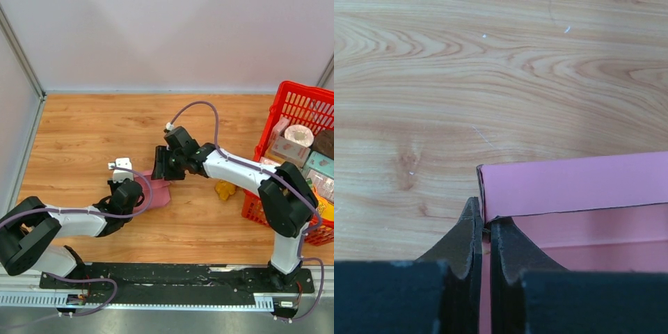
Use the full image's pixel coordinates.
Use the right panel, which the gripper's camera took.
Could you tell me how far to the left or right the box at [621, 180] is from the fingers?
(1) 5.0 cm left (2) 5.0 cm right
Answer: 2
